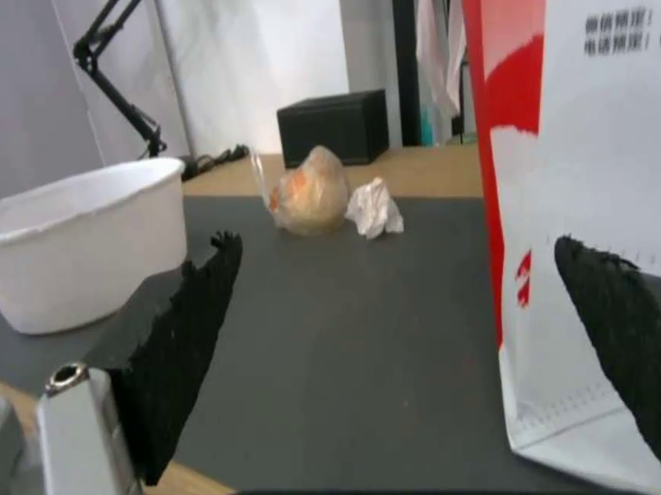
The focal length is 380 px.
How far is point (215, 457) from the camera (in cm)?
23.7
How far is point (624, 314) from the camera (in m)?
0.091
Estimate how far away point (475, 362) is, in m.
0.268
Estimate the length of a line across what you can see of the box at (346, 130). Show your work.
Physical span ≈ 22.3 cm
Edges: (281, 138), (387, 125)
Span in pixels = √((387 - 281)² + (138 - 125)²) = 107 px
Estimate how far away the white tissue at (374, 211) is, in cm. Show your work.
Physical span ≈ 5.3 cm
Edges: (355, 222), (394, 202)
Span in pixels = √((394 - 355)² + (222 - 202)²) = 44 px
Distance from the camera = focal length · physical span / span in pixels = 380 · 5.3 / 44 = 45.8 cm
